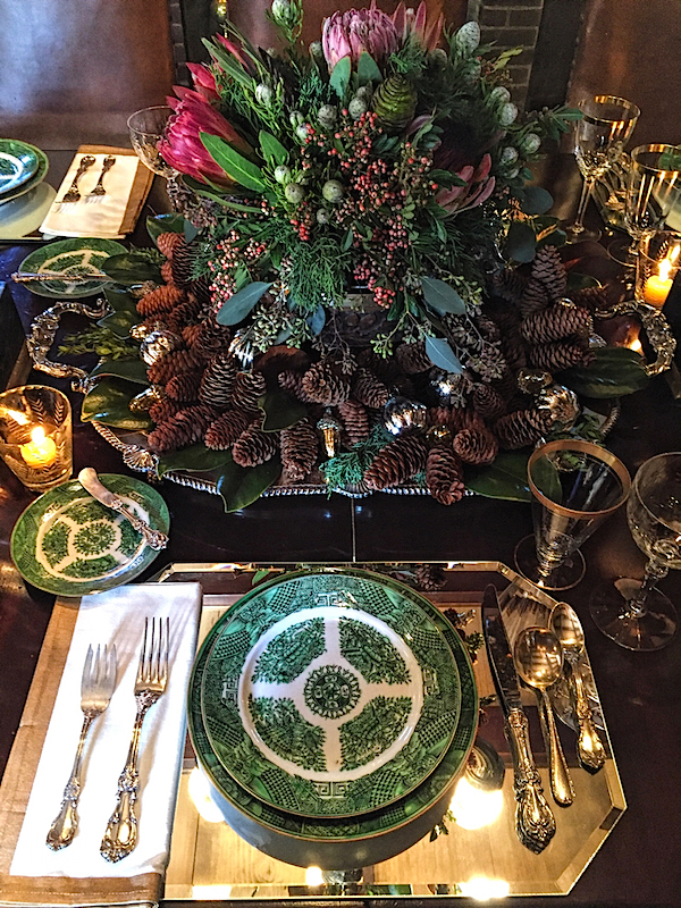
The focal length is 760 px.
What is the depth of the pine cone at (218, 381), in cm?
89.2
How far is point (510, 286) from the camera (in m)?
0.936
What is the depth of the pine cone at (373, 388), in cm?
88.3
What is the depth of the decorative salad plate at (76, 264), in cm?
112.9
